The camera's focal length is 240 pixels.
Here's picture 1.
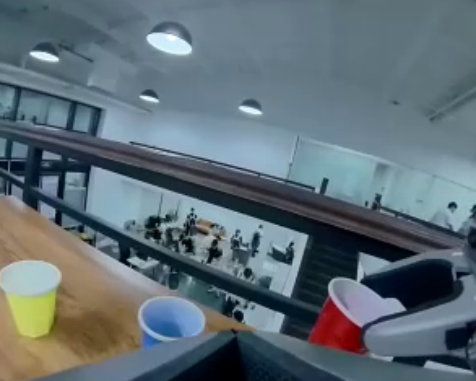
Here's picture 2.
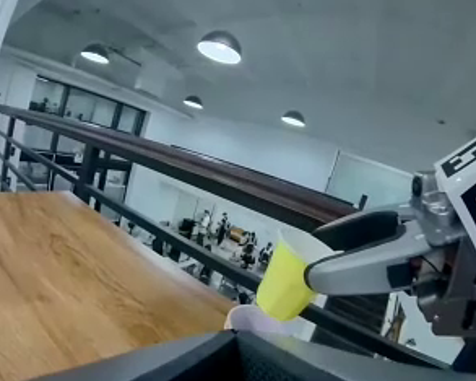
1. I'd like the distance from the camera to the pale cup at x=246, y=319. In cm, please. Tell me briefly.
About 27 cm from the camera.
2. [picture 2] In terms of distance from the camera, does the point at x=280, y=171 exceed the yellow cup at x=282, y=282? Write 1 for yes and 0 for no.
1
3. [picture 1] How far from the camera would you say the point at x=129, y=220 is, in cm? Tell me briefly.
616 cm.
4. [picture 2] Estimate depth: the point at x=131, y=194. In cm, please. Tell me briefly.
About 662 cm from the camera.
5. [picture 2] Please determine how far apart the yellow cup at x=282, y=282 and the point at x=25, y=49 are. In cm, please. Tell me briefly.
They're about 579 cm apart.
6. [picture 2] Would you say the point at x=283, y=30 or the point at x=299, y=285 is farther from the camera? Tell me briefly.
The point at x=283, y=30 is further.
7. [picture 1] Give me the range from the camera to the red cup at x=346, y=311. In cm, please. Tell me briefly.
I'd say 18 cm.
